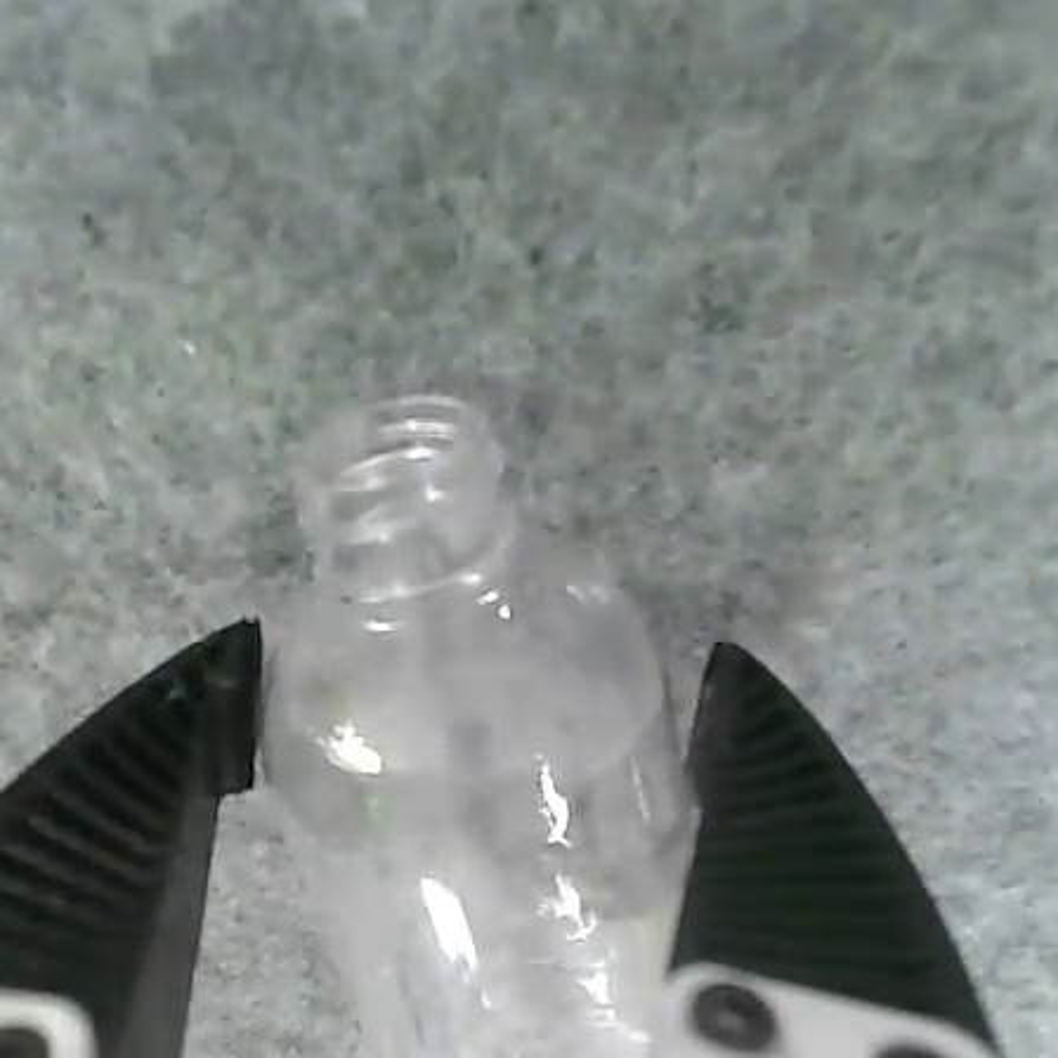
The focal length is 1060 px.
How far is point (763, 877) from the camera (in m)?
0.09
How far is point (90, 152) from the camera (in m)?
0.11
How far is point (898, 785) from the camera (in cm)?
13.8
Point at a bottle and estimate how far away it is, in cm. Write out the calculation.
Location: (402, 638)
Opposite edges: (273, 787), (665, 691)
Apparent size = √((665 - 273)² + (787 - 691)²) = 404 px
Physical size ≈ 4.9 cm
Distance = focal length × physical size / apparent size = 1060 × 4.9 / 404 = 12.9 cm
